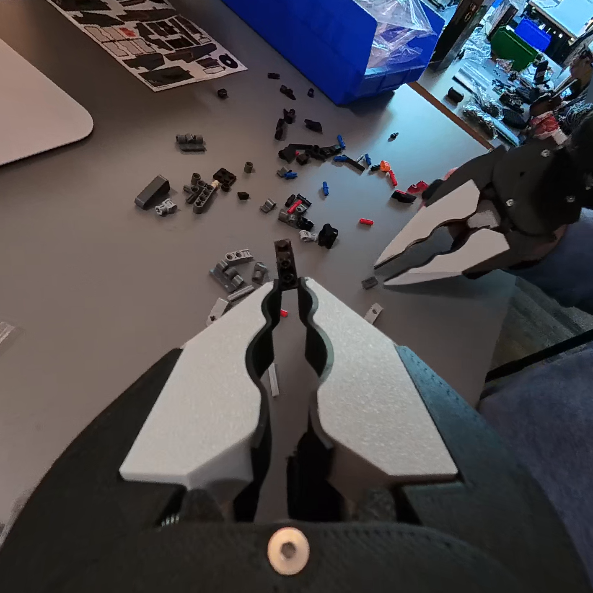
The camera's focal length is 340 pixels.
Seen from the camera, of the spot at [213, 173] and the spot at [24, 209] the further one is the spot at [213, 173].
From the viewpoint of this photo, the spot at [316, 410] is 3 inches away.
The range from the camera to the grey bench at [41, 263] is 8 inches.
